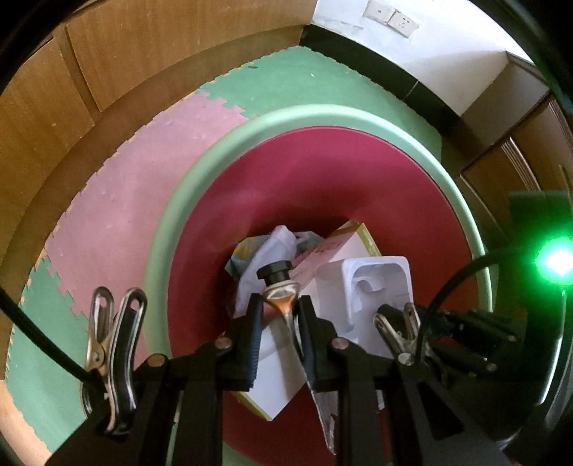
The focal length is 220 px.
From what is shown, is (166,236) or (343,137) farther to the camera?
(343,137)

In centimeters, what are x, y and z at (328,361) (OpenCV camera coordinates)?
(1.9, 4.4, 7.3)

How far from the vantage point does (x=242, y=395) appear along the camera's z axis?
3.31 inches

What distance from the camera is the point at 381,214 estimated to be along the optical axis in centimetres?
19.9

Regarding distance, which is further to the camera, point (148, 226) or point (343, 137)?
point (148, 226)

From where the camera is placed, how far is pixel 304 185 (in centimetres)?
18.4

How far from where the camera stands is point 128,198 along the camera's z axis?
34.6 centimetres

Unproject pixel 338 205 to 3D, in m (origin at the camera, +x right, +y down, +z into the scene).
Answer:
(0.061, -0.038, 0.210)

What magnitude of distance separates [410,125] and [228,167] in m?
0.755

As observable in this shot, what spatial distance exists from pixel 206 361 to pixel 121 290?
336 millimetres

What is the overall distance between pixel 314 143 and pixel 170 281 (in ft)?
0.402

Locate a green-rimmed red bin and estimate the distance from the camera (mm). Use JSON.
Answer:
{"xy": [322, 118], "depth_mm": 118}

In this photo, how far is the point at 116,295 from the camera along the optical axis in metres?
0.296

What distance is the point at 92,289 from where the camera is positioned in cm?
28.8

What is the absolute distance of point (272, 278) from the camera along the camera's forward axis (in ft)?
0.395

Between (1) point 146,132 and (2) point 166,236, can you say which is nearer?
(2) point 166,236

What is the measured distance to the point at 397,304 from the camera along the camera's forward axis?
15.3 cm

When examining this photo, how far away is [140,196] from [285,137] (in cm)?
35.1
